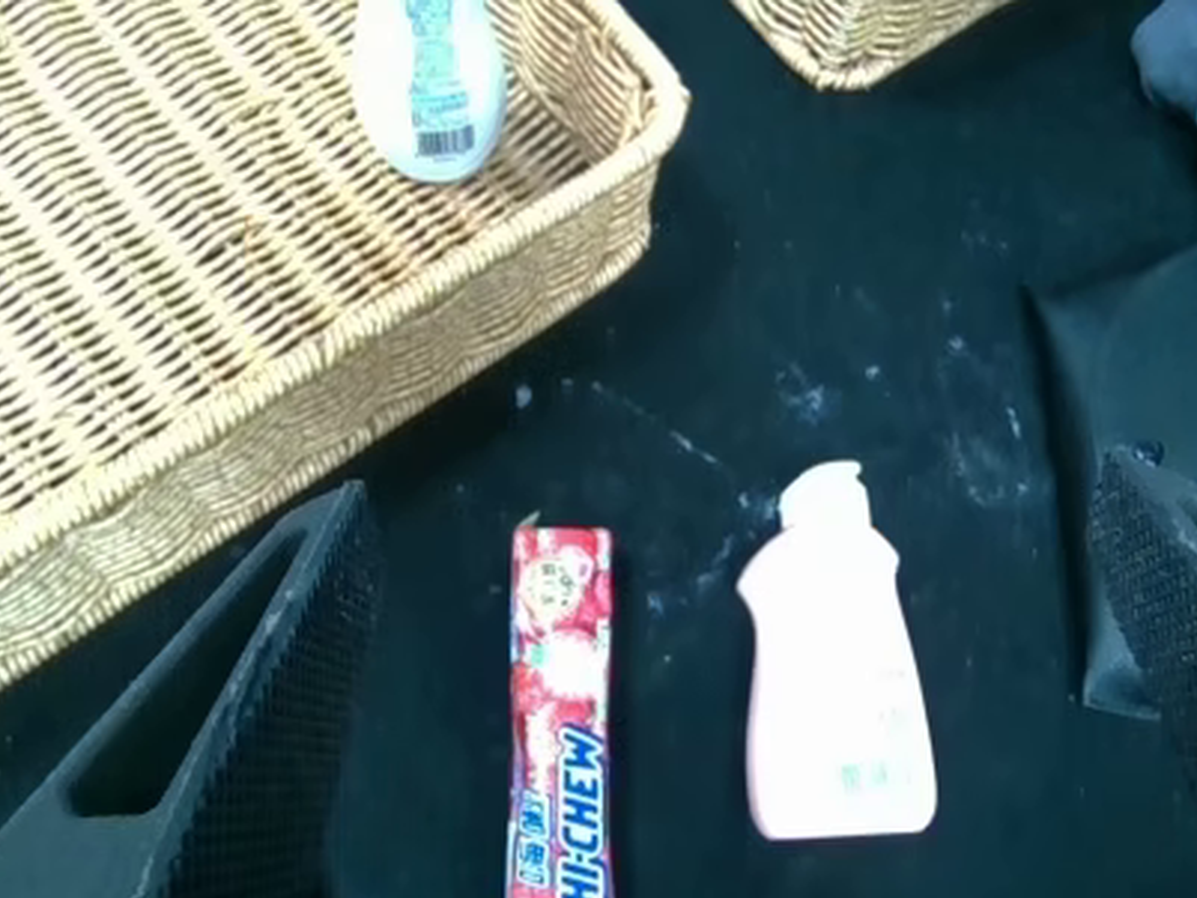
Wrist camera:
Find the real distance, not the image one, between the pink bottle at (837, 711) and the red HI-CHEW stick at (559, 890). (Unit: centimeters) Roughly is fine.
It comes to 9 cm.
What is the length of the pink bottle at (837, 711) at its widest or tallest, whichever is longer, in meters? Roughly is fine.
0.11 m, roughly.
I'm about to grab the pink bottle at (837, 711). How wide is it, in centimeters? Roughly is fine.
Around 5 cm, I'd say.
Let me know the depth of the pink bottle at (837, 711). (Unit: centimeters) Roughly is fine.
Looks like 28 cm.
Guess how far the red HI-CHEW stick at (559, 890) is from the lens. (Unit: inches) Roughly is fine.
10 in.
